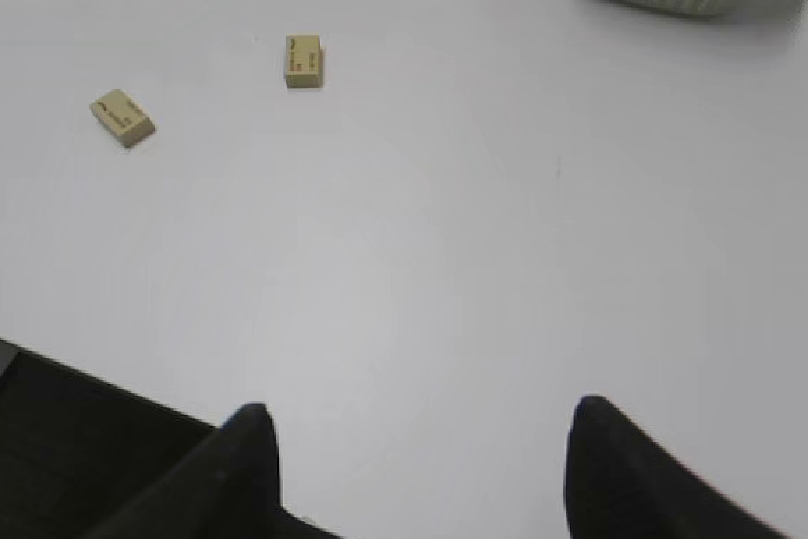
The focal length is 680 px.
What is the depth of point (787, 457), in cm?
32.6
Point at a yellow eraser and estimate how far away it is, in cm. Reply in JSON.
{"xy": [116, 110], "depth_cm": 40.0}
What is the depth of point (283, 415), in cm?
33.4
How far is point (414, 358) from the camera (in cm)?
34.7
